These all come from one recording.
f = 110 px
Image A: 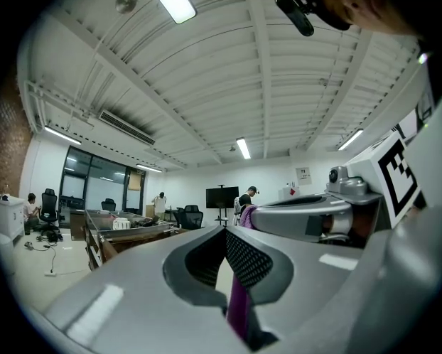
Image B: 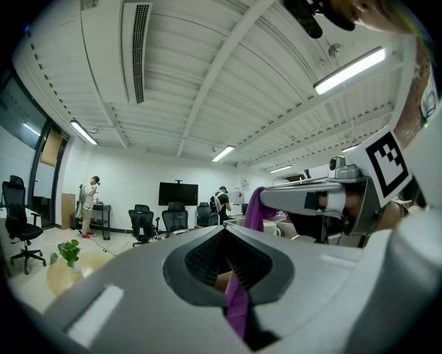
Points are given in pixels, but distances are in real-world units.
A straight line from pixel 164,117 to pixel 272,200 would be 9.6 feet long.
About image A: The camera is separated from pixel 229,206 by 11.5 feet.
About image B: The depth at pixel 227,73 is 4.2 feet.
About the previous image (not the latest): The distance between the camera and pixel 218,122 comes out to 7.5 feet.
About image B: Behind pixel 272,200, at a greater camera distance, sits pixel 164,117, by 6.8 feet.
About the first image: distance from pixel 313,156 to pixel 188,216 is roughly 13.8 feet
